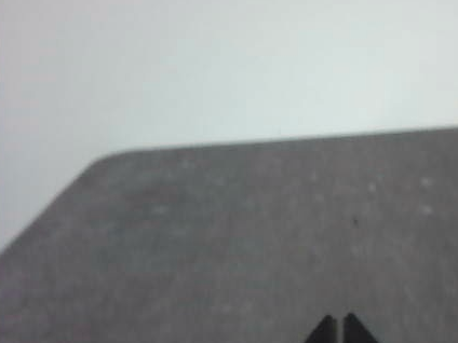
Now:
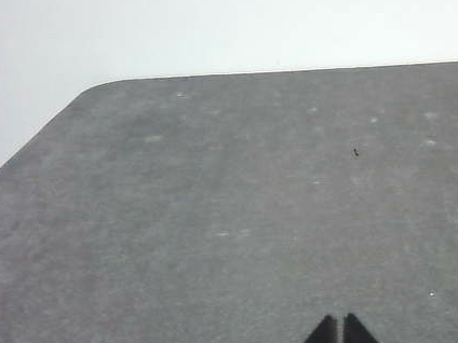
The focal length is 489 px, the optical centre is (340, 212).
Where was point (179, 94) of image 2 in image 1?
[186, 164]
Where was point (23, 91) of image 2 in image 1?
[35, 162]
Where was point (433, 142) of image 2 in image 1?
[430, 210]
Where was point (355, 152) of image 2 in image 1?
[355, 221]
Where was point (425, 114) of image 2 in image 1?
[421, 181]
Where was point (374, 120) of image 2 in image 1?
[372, 187]
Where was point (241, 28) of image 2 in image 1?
[245, 101]
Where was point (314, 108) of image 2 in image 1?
[315, 176]
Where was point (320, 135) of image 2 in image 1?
[320, 203]
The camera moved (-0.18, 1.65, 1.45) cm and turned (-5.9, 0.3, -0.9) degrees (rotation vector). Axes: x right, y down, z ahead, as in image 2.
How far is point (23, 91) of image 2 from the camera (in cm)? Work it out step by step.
In image 1: (35, 162)
Lens distortion: small
With the camera's turn undone = (35, 162) rotated by (5.9, -0.3, 0.9) degrees = (28, 105)
Shift in y = 105 - 91 = 14 px
Pixels from centre = 105 - 212 = -107 px
Depth = (focal length · move down - pixels from centre · move ahead) / shift = (489 · 1.65 - (-107) · 1.45) / 14 = (806.85 - (-155.15)) / 14 = 962 / 14 = 68.7 cm
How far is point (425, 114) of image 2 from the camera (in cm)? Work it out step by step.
In image 1: (421, 181)
Lens distortion: small
With the camera's turn undone = (421, 181) rotated by (5.9, -0.3, 0.9) degrees = (420, 131)
Shift in y = 131 - 114 = 17 px
Pixels from centre = 131 - 212 = -81 px
Depth = (focal length · move down - pixels from centre · move ahead) / shift = (489 · 1.65 - (-81) · 1.45) / 17 = (806.85 - (-117.45)) / 17 = 924.3 / 17 = 54.4 cm
